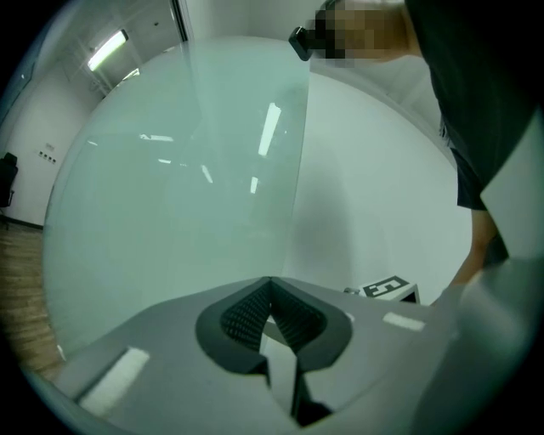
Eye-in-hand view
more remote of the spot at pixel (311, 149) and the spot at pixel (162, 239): the spot at pixel (311, 149)
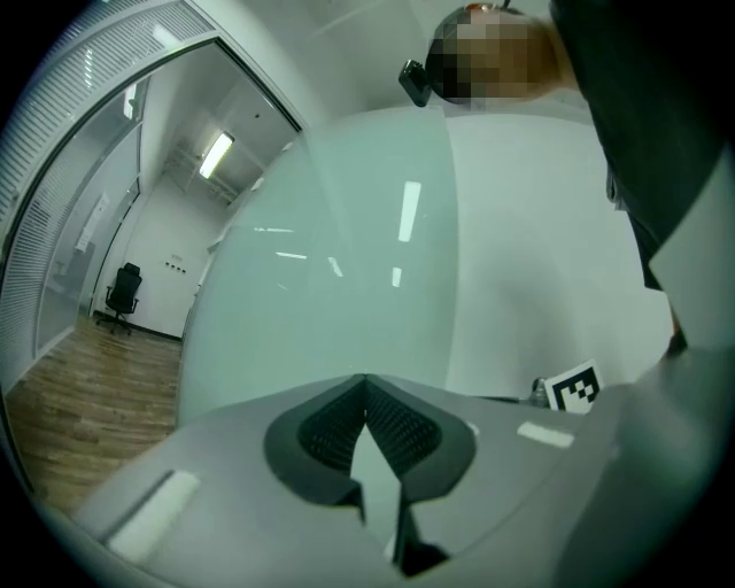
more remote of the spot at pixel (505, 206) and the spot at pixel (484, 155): the spot at pixel (484, 155)
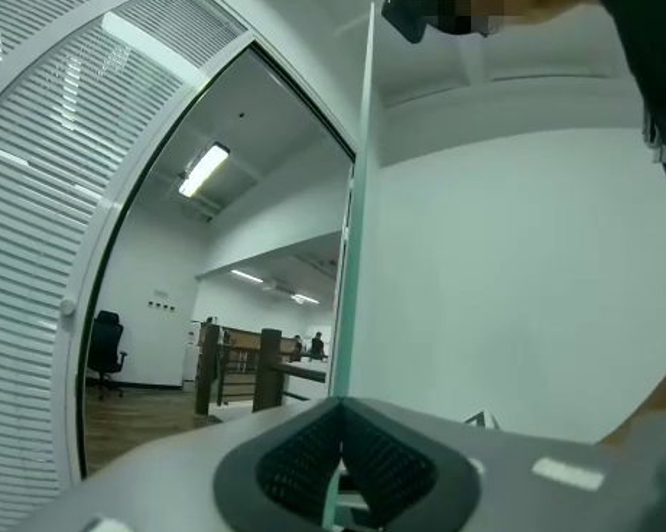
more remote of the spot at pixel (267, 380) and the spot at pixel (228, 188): the spot at pixel (228, 188)
